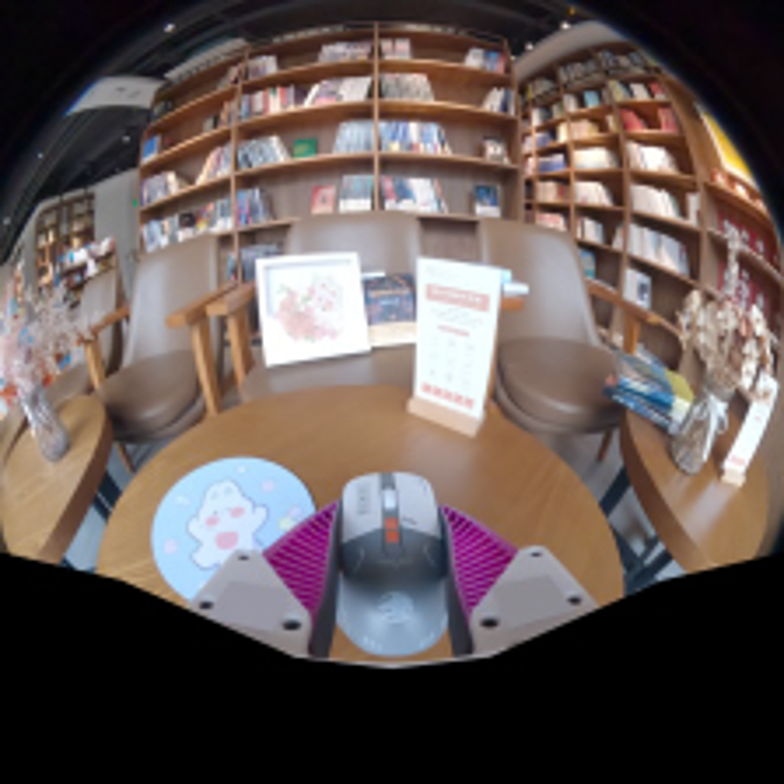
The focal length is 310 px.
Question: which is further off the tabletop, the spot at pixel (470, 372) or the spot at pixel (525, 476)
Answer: spot at pixel (470, 372)

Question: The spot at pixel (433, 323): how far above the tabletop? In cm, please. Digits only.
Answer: 13.4

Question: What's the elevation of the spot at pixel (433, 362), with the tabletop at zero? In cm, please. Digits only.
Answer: 7.9

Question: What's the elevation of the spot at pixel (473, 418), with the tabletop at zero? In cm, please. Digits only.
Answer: 1.9

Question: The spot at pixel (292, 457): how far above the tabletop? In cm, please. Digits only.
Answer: 0.0

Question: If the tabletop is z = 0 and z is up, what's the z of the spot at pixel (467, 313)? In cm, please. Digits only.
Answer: 15.6

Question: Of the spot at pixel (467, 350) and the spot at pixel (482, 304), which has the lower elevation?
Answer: spot at pixel (467, 350)

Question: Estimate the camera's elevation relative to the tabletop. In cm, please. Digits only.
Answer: 26.5

